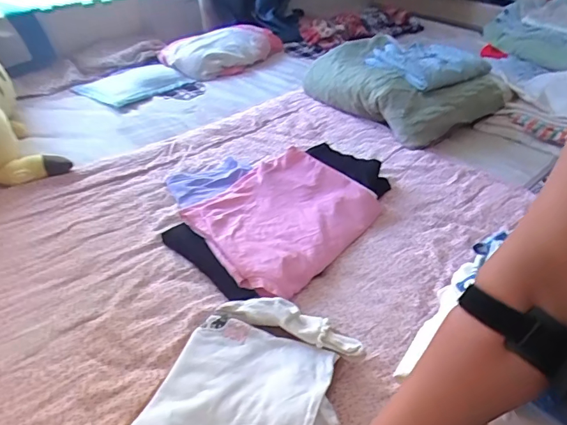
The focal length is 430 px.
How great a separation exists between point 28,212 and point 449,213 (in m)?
0.865

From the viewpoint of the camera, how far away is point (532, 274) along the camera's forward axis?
0.999ft

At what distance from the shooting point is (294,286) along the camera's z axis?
720 millimetres

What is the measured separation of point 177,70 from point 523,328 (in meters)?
1.509

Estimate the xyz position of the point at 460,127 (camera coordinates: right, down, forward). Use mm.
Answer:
(500, -240, 1229)

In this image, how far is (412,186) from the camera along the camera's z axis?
1007 millimetres

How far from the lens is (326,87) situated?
1318 millimetres

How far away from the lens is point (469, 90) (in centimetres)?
118.2

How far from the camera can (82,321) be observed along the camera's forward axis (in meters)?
0.667

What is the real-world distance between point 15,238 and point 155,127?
0.539 m

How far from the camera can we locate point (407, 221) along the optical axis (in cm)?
89.9

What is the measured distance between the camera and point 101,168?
3.316 ft

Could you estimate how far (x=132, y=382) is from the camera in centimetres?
58.4

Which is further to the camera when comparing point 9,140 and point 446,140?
point 446,140

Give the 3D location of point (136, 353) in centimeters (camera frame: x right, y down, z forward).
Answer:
(-21.1, 20.2, 62.2)

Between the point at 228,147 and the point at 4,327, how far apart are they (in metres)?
0.671

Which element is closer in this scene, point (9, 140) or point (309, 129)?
point (9, 140)

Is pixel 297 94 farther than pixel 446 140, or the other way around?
pixel 297 94

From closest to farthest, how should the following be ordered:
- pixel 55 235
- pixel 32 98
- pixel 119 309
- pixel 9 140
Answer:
pixel 119 309 < pixel 55 235 < pixel 9 140 < pixel 32 98

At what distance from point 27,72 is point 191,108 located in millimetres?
559

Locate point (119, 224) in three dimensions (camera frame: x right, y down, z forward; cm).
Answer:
(-32.3, 2.5, 85.7)

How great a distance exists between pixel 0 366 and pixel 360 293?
0.539 m

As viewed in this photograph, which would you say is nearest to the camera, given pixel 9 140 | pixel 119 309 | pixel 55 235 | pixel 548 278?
pixel 548 278
